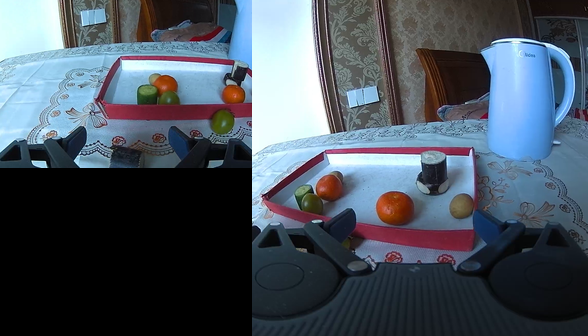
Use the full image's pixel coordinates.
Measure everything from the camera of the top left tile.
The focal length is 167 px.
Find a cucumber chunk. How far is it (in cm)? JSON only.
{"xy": [147, 95], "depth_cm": 25.2}
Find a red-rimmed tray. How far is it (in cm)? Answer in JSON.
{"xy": [152, 111], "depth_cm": 22.6}
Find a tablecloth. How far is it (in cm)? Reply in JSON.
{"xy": [18, 92], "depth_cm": 32.7}
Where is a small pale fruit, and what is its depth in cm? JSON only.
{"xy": [154, 78], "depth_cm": 30.7}
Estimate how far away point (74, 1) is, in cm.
78.7
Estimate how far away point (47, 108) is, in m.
0.27
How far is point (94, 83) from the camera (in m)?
0.35
